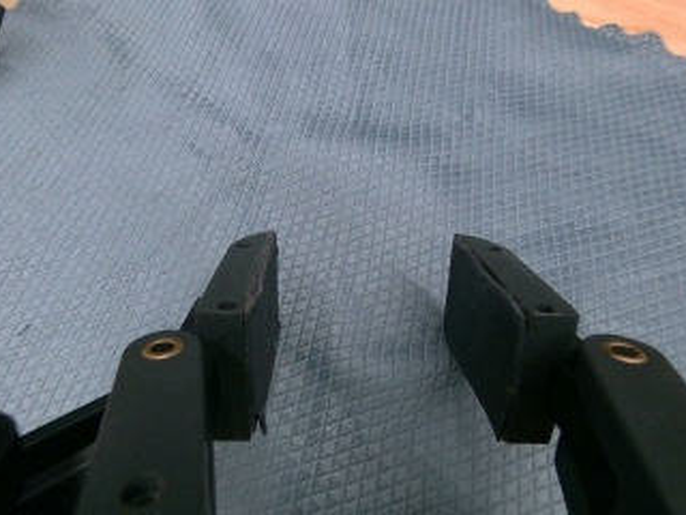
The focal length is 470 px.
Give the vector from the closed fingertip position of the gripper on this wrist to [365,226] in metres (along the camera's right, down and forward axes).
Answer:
(0.001, -0.015, 0.011)

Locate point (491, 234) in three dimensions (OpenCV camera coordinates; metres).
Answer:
(0.038, -0.006, 0.121)

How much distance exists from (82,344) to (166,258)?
24 millimetres

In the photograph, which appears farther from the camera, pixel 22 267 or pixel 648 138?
pixel 648 138

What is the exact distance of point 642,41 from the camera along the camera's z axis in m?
0.168

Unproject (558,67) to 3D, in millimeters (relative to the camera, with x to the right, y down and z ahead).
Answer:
(72, -64, 159)

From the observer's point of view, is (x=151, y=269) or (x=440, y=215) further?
(x=440, y=215)

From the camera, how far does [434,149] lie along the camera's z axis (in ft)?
0.454

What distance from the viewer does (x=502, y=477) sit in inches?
3.33

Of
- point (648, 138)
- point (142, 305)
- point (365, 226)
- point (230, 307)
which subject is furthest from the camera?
point (648, 138)

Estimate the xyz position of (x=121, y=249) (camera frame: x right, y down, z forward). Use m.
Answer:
(-0.050, -0.002, 0.103)

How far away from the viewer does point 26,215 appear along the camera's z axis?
0.105 m

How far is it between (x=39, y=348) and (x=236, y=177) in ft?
0.213

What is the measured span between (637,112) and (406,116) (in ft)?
0.242

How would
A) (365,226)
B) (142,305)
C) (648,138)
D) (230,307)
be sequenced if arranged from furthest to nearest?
(648,138) > (365,226) > (142,305) > (230,307)

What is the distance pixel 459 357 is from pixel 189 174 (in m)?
0.088

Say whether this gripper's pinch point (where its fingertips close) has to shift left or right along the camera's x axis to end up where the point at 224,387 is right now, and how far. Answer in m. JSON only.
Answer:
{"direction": "left", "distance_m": 0.022}

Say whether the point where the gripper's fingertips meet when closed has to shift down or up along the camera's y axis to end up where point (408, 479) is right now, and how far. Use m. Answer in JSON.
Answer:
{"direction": "down", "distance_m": 0.038}

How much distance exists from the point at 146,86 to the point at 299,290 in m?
0.093

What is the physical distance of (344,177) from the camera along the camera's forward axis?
131 mm

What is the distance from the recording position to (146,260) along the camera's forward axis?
10.2 cm

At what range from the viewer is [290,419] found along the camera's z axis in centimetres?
8.8

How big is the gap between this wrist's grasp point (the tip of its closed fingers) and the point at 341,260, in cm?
0.9

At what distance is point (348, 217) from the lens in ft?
0.409

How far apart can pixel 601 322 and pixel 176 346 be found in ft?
0.310

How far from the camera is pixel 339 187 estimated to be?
5.10 inches
